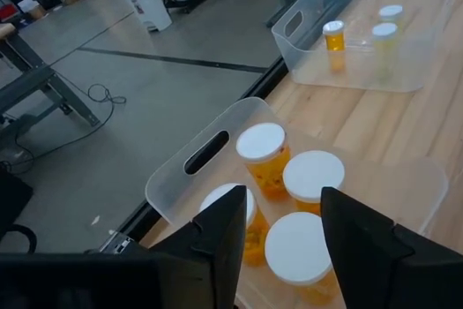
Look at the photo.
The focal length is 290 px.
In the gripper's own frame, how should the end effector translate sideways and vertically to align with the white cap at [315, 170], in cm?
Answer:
3.0 centimetres to the right and 3.3 centimetres down
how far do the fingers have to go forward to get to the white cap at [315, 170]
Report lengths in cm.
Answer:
about 10.7 centimetres
